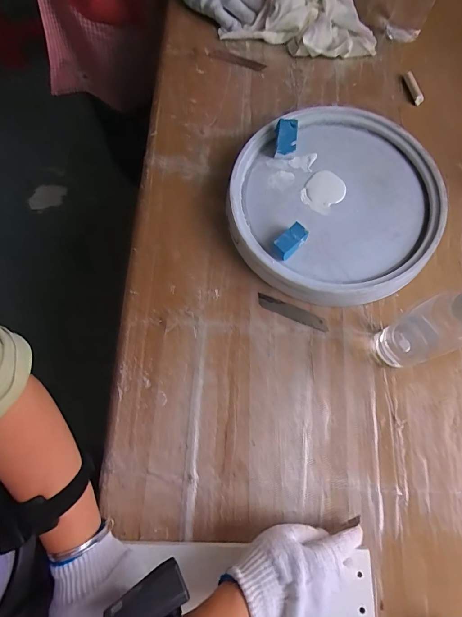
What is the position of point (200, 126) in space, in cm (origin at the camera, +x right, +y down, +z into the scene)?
(-4.9, -28.7, 57.0)

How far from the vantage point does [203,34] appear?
2.055 ft

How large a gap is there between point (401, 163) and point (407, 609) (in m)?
0.551

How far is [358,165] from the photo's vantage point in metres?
0.521

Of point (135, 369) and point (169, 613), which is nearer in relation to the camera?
point (169, 613)

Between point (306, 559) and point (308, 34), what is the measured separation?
29.05 inches

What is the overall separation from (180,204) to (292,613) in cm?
49.1

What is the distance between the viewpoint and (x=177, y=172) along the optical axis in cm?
54.3

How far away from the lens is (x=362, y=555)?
39.1 cm

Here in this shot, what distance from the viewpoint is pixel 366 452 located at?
433mm

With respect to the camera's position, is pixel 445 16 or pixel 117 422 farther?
pixel 445 16

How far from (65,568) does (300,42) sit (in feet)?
2.610

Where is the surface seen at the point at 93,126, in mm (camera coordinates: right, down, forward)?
(-443, -585, 1163)

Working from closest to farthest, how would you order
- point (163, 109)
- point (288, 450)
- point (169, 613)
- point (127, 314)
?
point (169, 613), point (288, 450), point (127, 314), point (163, 109)

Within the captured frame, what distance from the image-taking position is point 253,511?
1.380ft

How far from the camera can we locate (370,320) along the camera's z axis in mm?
485

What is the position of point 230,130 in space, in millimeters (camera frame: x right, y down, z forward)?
(0, -284, 575)

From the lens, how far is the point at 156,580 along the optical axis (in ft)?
1.038

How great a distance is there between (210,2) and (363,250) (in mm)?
494

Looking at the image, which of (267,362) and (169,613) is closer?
(169,613)

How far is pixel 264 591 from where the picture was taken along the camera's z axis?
0.322 m

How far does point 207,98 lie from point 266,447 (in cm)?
54.1

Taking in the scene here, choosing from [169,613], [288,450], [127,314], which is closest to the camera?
[169,613]
